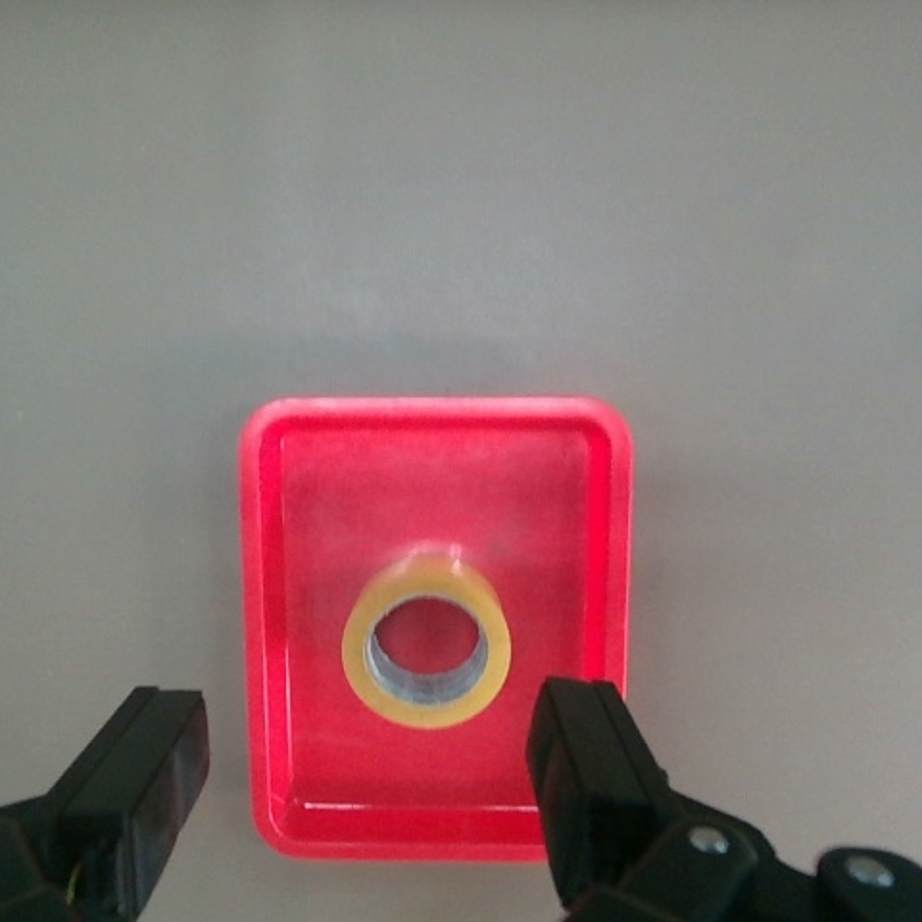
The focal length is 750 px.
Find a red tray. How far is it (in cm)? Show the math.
Position in the image: (504, 485)
Endpoints: (436, 400), (436, 857)
Apparent size = 857 - 400 = 457 px
Real size ~ 33.0 cm
Depth = focal length * real size / apparent size = 750 * 33.0 / 457 = 54.2 cm
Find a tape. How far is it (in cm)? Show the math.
Position in the image: (413, 700)
Endpoints: (342, 642), (509, 642)
Apparent size = 509 - 342 = 167 px
Real size ~ 11.2 cm
Depth = focal length * real size / apparent size = 750 * 11.2 / 167 = 50.3 cm
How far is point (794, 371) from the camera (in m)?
0.517
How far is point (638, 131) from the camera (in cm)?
50.3
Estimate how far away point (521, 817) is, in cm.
55.4
